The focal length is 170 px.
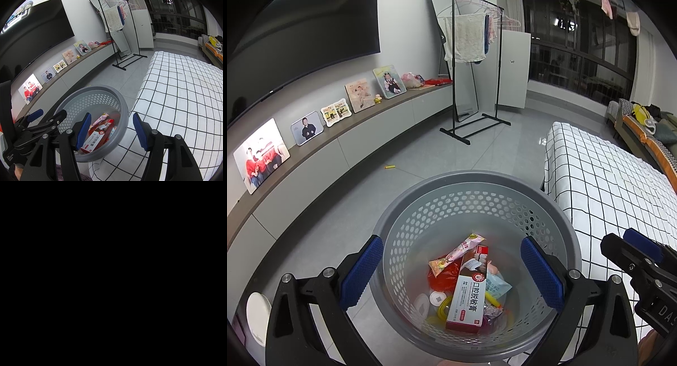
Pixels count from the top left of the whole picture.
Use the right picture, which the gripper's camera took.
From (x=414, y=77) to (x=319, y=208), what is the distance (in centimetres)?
110.9

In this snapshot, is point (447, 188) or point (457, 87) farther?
point (457, 87)

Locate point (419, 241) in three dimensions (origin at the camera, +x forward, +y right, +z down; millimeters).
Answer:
(298, -58, 95)

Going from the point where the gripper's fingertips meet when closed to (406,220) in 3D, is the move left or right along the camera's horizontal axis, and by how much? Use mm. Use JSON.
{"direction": "left", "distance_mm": 69}

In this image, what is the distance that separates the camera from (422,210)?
0.28m

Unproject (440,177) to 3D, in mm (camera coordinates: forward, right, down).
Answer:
(270, -19, -17)

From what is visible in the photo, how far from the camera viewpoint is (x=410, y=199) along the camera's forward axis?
0.25 metres

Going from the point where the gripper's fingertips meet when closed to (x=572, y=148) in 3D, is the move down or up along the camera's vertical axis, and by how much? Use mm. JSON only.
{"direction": "up", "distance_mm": 145}

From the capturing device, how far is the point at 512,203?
0.28 metres

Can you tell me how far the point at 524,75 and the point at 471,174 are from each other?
176.9 cm

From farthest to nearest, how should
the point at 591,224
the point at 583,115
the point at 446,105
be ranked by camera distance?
the point at 583,115 → the point at 446,105 → the point at 591,224

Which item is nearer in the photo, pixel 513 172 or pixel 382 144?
pixel 382 144

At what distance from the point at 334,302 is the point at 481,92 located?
1.96m

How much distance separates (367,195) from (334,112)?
51.7 cm

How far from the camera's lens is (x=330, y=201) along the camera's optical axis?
33.67 inches

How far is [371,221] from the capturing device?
76.3cm

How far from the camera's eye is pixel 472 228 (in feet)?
1.14

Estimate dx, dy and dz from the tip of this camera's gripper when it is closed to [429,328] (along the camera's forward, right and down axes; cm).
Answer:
(2.6, -2.8, 13.3)

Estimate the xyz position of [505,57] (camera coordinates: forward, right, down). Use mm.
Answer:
(1334, 542, -1343)

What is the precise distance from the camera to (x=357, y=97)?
0.79 m

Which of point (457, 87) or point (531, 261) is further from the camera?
point (457, 87)

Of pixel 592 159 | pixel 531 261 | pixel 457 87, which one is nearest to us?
pixel 531 261

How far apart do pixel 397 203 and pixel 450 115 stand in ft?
5.34

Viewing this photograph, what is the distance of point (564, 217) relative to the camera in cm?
20.2

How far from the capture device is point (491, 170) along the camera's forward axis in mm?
1027

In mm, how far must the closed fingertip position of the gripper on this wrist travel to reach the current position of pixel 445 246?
238

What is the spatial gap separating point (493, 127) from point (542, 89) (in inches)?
79.33
